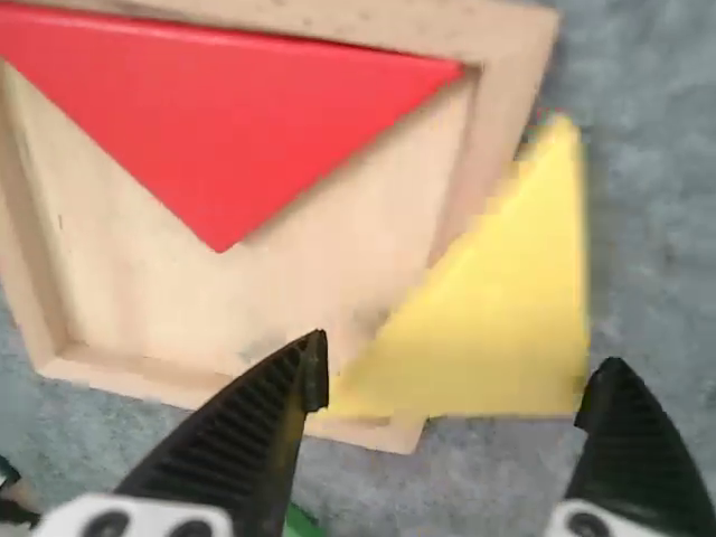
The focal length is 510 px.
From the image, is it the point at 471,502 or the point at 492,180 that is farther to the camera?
the point at 471,502

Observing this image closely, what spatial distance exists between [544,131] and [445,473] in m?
0.128

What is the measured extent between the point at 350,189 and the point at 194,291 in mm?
59

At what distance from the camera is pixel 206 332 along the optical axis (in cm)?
15.9

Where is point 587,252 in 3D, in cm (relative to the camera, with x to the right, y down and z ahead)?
(6.0, -0.3, 13.0)

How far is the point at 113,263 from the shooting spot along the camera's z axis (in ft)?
0.487

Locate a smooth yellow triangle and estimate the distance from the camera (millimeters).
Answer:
(492, 324), 132 millimeters

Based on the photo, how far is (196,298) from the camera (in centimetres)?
15.2

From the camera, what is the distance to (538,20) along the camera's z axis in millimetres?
98

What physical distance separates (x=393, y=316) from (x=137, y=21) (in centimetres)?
9.3

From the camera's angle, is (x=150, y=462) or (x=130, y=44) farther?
(x=130, y=44)

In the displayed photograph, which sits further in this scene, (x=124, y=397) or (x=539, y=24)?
(x=124, y=397)

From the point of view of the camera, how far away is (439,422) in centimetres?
17.0

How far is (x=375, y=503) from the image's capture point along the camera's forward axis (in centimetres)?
19.8

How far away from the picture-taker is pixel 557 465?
176 mm

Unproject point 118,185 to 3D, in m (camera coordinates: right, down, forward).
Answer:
(-0.062, -0.021, 0.134)

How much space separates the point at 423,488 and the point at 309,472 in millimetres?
43

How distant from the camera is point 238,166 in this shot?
12.0 centimetres
